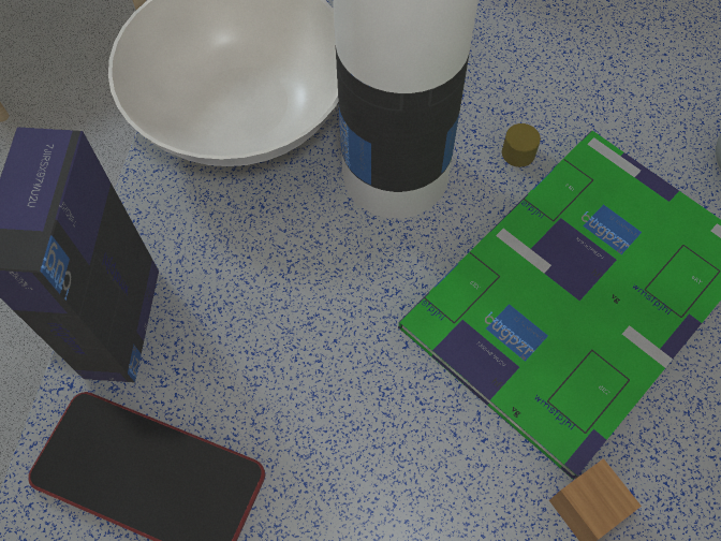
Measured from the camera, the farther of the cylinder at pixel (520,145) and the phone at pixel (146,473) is the cylinder.
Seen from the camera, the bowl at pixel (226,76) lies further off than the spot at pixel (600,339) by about 0.122 metres.
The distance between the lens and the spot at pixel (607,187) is 0.621 metres.
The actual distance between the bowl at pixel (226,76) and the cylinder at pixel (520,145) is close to 0.263 metres.
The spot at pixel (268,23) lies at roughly 0.686 metres from the camera.
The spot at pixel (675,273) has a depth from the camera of 0.587 metres.
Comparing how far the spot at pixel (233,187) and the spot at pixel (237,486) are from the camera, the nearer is the spot at pixel (237,486).
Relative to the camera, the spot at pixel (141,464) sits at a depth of 0.532 metres.
